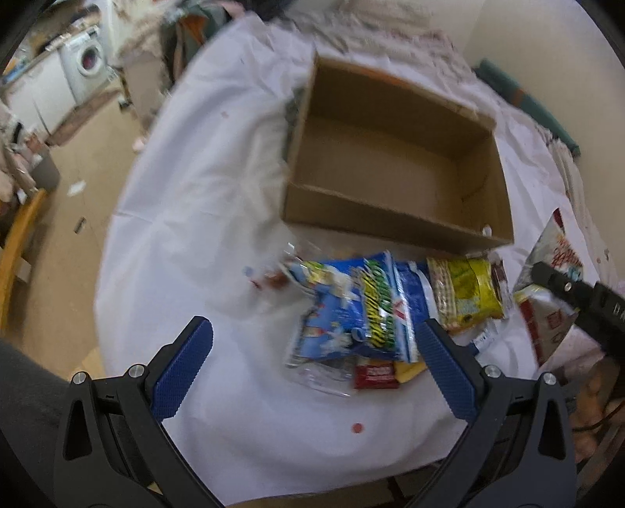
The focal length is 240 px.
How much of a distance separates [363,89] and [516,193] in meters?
0.414

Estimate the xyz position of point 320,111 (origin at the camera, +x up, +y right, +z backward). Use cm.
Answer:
(20.1, 0.9, -30.7)

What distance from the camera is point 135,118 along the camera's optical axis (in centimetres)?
103.9

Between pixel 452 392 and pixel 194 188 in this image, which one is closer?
pixel 452 392

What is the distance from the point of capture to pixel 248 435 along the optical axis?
0.493ft

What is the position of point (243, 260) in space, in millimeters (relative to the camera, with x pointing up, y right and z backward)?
(-11, -74, -245)

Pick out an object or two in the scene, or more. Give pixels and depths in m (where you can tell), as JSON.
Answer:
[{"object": "small red packet", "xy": [375, 376], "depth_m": 0.194}, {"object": "white cloth", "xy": [203, 203], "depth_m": 0.270}, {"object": "yellow bag", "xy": [465, 293], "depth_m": 0.242}, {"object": "wooden chair", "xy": [20, 242]}, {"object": "open cardboard box", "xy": [391, 229], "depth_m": 0.244}, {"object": "blue bag", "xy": [340, 313], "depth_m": 0.176}]

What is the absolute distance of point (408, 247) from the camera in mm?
287

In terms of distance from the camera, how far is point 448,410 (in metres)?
0.196

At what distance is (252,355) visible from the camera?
20.2 centimetres

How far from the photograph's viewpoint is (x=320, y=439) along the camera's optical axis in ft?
0.534

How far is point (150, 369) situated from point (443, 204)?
15.17 inches

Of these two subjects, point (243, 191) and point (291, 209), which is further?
point (243, 191)

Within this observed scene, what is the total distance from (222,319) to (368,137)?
0.314 meters

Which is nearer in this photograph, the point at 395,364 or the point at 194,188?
the point at 395,364

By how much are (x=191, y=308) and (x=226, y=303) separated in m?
0.038

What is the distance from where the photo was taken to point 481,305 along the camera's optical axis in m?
0.225

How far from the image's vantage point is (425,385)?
20.8cm
